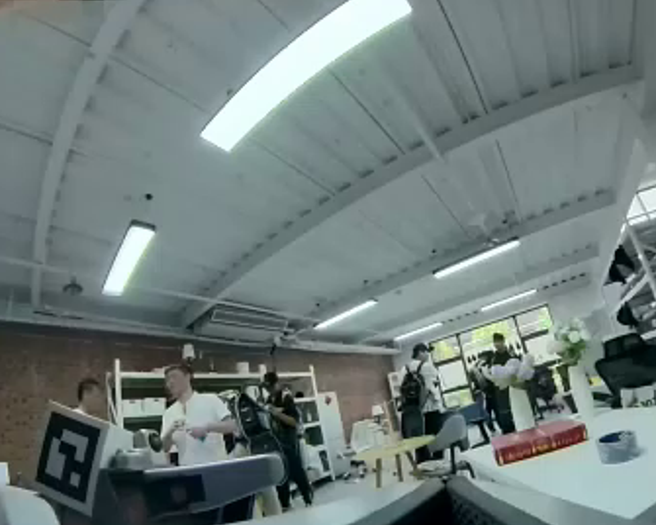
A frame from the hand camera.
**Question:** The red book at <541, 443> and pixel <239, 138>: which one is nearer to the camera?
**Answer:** Of the red book at <541, 443> and pixel <239, 138>, the one in front from the camera's view is the red book at <541, 443>.

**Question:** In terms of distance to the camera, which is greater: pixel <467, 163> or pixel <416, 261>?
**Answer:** Of the pair pixel <467, 163> and pixel <416, 261>, the one farther out is pixel <416, 261>.

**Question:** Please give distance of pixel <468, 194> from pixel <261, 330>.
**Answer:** Between pixel <468, 194> and pixel <261, 330>, the distance is 3.65 m.

